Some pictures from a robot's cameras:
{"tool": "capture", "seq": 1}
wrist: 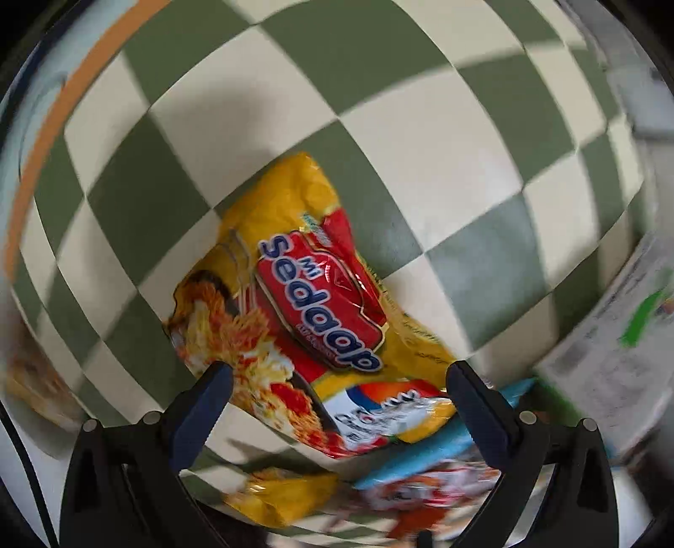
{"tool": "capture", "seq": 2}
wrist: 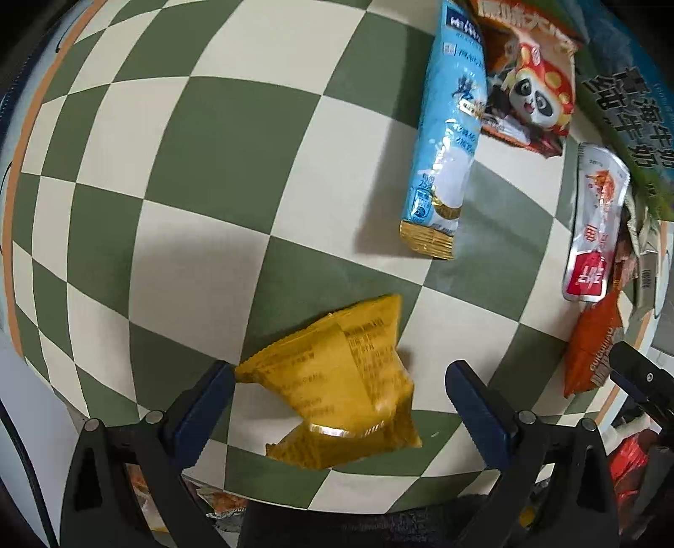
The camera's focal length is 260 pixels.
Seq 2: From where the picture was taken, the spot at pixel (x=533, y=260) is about 128 mm away.
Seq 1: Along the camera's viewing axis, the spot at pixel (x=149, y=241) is 129 mm out.
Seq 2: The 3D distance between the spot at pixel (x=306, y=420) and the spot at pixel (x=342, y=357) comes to 31 mm.
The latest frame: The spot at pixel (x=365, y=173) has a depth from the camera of 113 mm.
